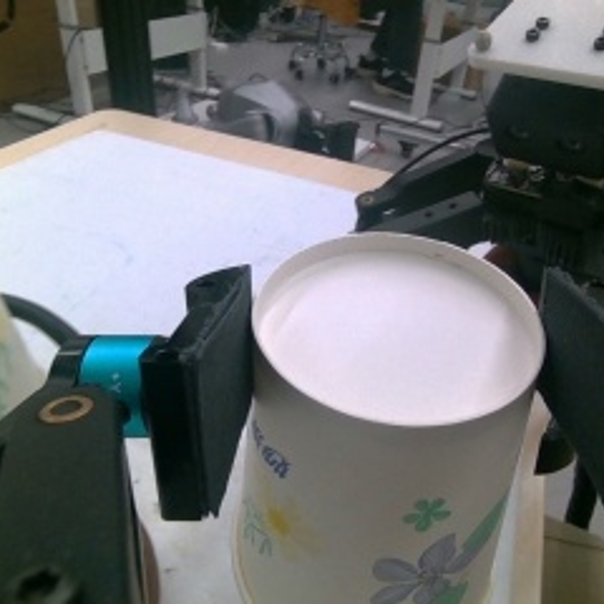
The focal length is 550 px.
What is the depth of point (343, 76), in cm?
319.6
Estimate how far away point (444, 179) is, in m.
0.217
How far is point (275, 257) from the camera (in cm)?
44.2
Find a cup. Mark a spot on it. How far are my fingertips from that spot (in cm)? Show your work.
Where the fingertips would meet: pixel (394, 338), depth ≈ 11.4 cm
Cup: pixel (401, 333), depth ≈ 9.5 cm
Forward = object depth − fingertip depth = 9.5 − 11.4 = -1.9 cm
Right of the fingertips ≈ 0.0 cm
Down from the fingertips ≈ -0.2 cm
Distance = √(forward² + right² + down²) = √((-1.9)² + 0.0² + (-0.2)²) = 1.9 cm
